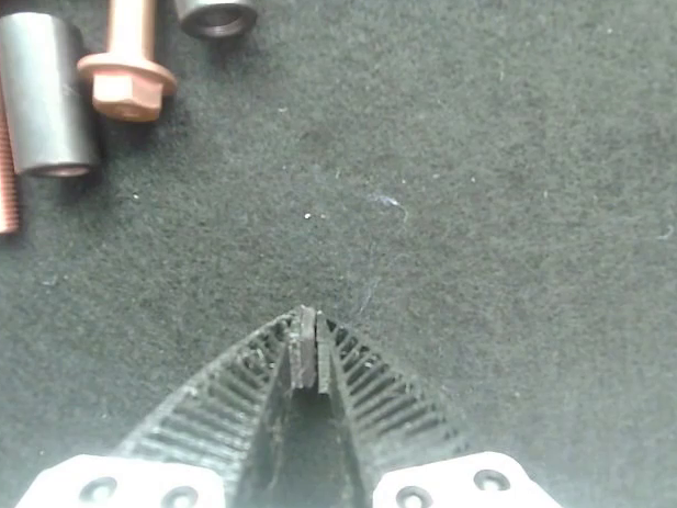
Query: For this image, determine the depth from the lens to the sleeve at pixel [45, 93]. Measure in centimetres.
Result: 12.1
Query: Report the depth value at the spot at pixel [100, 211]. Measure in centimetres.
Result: 13.8
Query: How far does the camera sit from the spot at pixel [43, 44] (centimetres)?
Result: 12.1
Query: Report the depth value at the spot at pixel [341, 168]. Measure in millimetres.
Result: 130
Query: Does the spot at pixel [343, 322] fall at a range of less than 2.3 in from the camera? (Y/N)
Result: N
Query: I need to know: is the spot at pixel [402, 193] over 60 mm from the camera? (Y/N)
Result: Y
